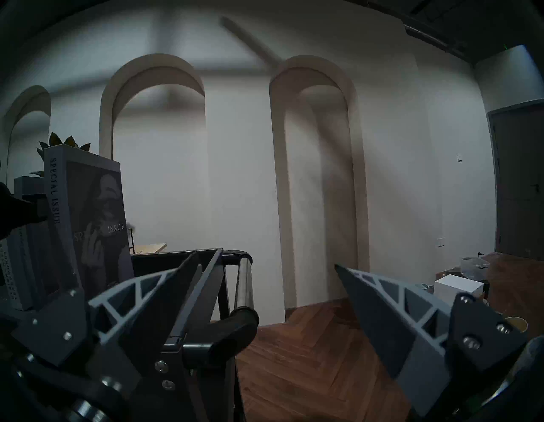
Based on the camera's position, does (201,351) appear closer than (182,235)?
Yes

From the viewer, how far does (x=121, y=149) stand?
1527mm

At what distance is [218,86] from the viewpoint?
1478mm

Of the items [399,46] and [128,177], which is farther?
[399,46]

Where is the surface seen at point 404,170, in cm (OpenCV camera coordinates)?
(125.2, -37.7, 180.1)

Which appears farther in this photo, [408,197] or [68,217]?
[408,197]

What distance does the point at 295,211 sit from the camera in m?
1.812

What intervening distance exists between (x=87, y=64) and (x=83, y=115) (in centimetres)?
47.3

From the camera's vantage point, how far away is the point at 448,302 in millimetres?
1176

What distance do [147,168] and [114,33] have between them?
4.000 feet

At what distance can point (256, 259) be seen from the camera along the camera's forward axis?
5.106ft

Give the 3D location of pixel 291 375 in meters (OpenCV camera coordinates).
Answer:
(0.125, 0.918, 1.052)

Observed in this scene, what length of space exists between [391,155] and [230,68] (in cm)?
155.2

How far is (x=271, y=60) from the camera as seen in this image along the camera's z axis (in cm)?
154.9

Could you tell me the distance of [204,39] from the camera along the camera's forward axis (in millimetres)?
1443

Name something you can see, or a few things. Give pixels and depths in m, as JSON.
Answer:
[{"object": "cart handle", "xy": [244, 282], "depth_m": 0.308}]

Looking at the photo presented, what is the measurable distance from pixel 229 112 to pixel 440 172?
7.880ft

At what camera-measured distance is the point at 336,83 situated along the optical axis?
6.054 feet
